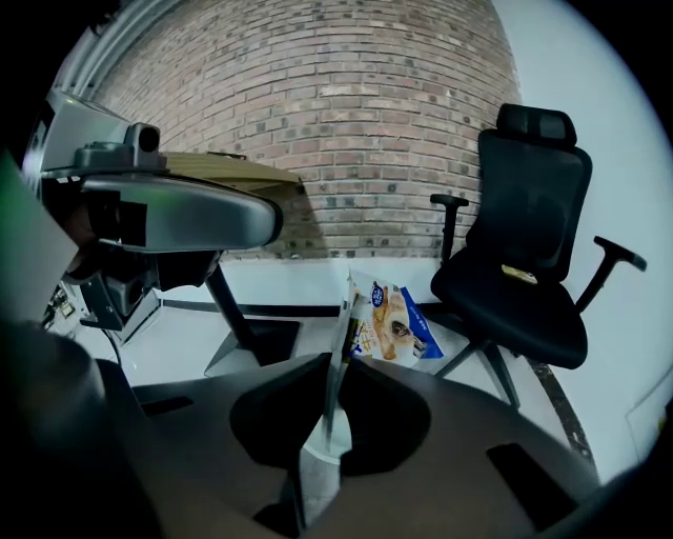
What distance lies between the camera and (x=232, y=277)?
0.843m

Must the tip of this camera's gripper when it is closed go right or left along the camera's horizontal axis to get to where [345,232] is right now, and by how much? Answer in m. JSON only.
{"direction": "right", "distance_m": 0.048}

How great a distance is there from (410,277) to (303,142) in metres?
0.802

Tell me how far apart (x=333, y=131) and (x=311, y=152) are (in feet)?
0.401

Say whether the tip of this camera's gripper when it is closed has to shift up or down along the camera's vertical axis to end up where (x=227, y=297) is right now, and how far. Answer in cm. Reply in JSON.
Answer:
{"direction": "down", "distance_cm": 3.3}

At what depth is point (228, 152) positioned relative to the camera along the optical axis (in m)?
0.526

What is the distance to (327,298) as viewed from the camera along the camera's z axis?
0.858m

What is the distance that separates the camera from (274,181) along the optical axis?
1.367 ft

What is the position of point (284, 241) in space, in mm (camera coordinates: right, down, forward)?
(-256, -165, 751)

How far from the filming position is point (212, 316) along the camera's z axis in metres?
0.924

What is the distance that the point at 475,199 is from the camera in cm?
58.3

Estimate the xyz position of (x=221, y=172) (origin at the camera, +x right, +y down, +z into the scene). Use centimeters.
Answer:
(-16.8, -15.0, 17.7)

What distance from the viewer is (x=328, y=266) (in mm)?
801

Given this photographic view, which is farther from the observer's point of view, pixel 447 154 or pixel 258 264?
pixel 258 264

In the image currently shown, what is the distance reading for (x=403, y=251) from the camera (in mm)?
750

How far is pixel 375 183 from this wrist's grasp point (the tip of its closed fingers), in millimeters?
681

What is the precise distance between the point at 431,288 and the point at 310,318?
0.681 meters

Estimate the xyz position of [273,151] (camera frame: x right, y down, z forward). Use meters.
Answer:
(-0.261, -0.518, 0.538)

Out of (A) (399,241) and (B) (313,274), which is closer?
(A) (399,241)

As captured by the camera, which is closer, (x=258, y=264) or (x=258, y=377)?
(x=258, y=377)

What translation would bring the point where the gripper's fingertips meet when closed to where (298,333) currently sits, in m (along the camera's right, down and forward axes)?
(-0.201, 0.261, 0.715)

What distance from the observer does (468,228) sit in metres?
0.661

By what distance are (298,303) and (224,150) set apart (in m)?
0.863

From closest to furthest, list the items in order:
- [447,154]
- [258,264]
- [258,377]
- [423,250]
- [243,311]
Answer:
[258,377]
[447,154]
[423,250]
[258,264]
[243,311]

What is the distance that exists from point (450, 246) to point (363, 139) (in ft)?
1.786

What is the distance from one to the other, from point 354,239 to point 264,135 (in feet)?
2.013

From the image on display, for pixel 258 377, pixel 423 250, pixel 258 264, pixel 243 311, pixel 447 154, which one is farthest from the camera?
pixel 243 311
